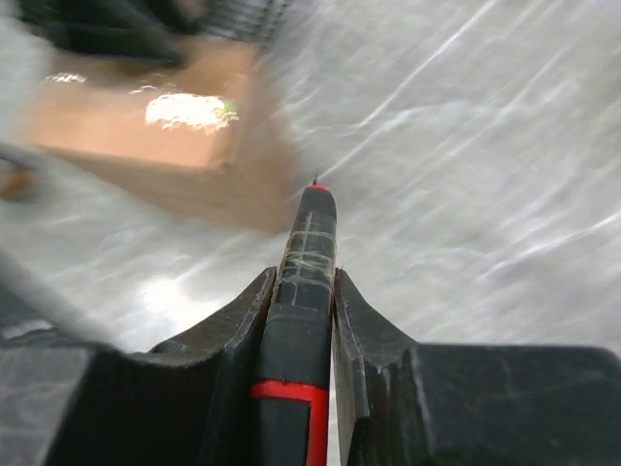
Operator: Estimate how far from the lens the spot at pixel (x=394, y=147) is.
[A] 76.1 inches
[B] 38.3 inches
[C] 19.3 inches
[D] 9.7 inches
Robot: C
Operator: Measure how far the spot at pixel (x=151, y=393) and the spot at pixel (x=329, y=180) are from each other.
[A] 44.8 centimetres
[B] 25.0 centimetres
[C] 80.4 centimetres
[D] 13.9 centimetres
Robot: A
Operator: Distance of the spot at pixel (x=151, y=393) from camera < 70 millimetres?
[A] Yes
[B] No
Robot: A
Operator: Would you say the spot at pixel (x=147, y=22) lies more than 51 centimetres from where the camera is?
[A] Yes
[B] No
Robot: B
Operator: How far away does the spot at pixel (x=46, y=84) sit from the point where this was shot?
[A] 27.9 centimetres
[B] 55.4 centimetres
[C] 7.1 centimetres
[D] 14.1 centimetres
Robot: A
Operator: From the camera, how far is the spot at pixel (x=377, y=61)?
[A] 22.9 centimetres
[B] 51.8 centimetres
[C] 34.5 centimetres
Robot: B
